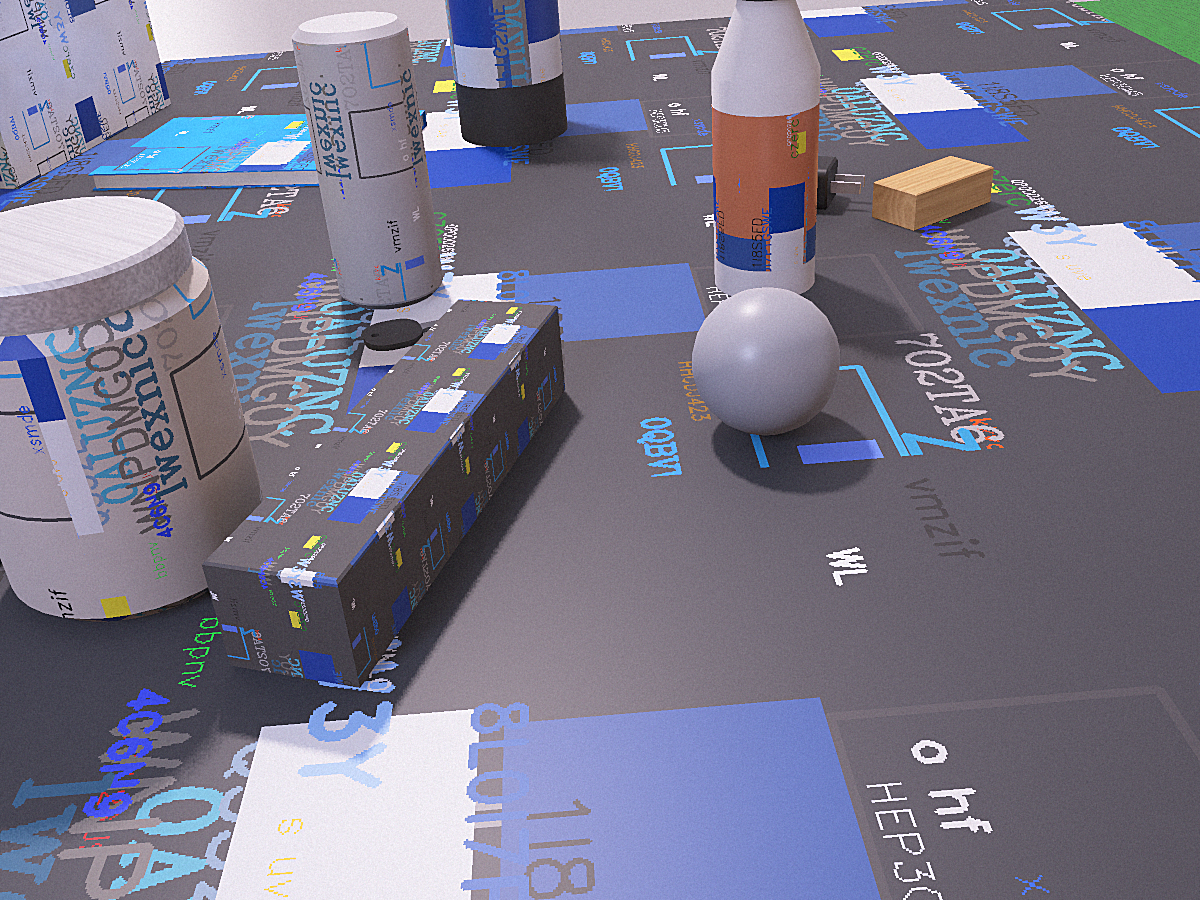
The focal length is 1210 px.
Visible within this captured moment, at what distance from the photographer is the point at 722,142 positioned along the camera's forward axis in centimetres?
55.5

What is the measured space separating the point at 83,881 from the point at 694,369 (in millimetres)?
268

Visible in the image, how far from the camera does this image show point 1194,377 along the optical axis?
491 mm

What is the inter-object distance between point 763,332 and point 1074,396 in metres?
0.140

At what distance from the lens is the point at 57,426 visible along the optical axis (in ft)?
1.159

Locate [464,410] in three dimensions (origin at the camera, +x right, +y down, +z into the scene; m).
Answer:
(-0.047, -0.014, 0.422)

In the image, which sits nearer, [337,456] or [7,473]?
[7,473]

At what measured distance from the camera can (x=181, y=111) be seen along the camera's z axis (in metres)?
0.972

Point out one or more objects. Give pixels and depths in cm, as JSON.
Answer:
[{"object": "box", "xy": [386, 496], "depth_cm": 37.7}, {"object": "block", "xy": [932, 192], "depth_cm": 64.3}]

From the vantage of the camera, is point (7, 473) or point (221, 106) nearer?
point (7, 473)

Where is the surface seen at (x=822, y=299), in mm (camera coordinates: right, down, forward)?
(107, -72, 579)

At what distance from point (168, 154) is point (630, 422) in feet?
1.628

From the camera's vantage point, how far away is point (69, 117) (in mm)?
866

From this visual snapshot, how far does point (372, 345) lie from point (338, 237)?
0.064m

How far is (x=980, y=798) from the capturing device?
1.015 ft

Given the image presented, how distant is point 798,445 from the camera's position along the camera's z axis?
0.465 m

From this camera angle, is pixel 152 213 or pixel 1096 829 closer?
pixel 1096 829

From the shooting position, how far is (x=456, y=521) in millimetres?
417
